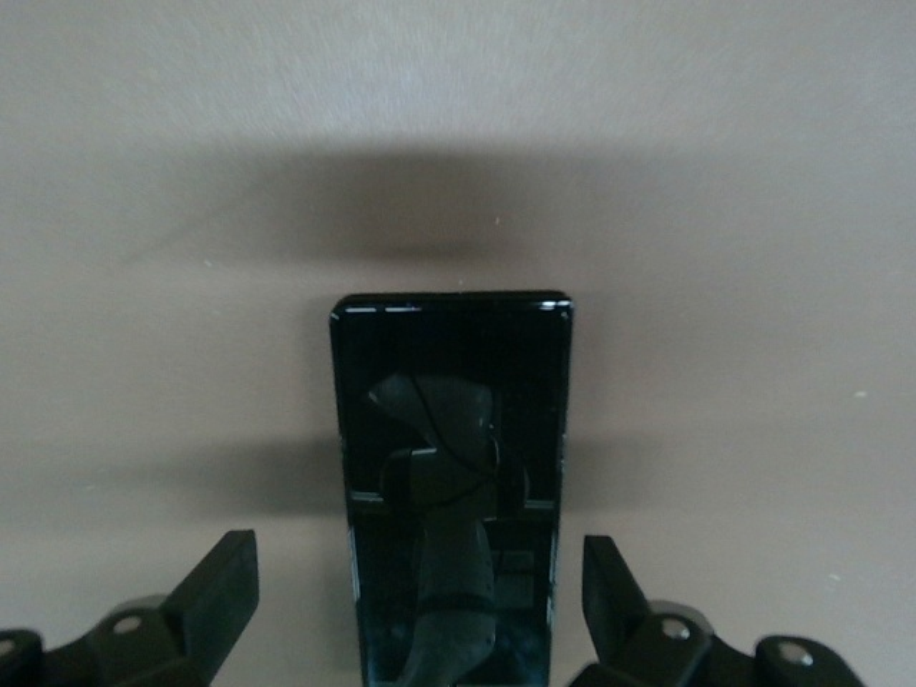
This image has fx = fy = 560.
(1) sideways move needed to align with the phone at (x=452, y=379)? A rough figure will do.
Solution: 8 mm to the right
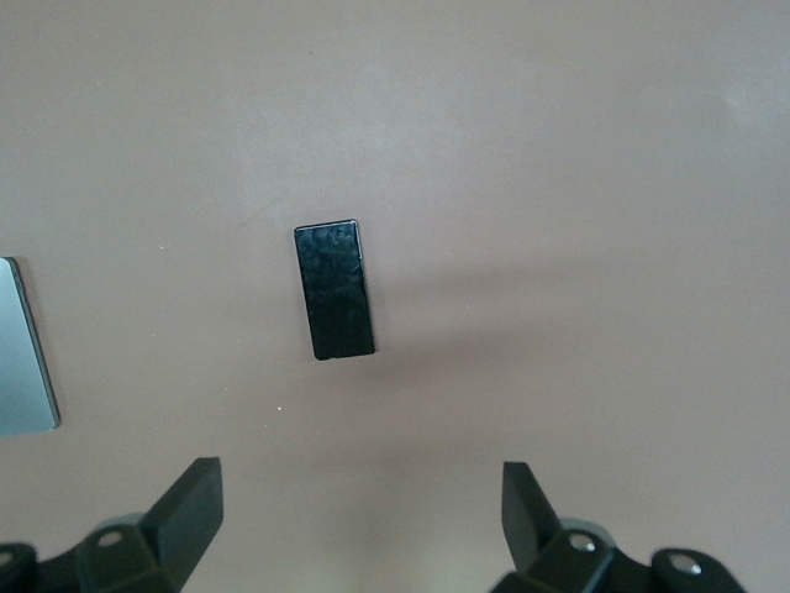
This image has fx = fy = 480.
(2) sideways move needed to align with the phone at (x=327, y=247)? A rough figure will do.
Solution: 66 mm to the left
